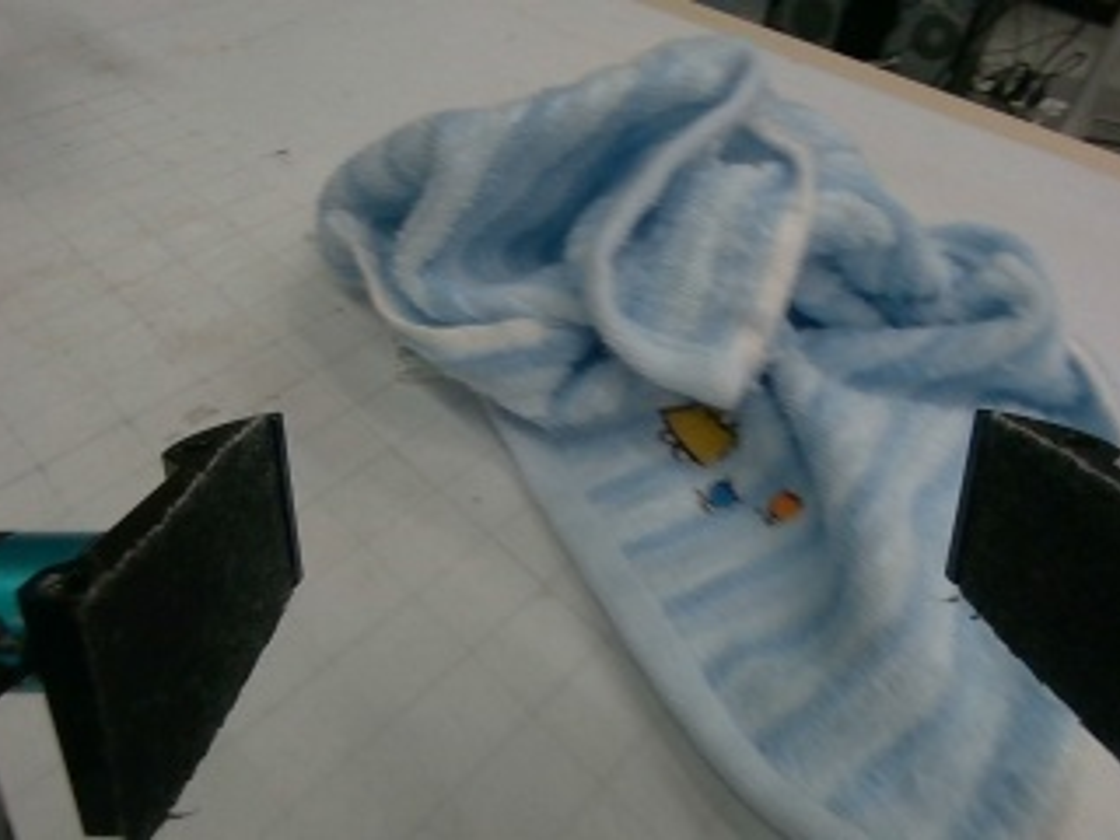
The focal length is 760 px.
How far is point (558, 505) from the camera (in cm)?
19.5
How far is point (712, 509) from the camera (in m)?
0.196
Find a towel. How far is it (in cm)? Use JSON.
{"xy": [631, 246], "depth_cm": 18.1}
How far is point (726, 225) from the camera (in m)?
0.176
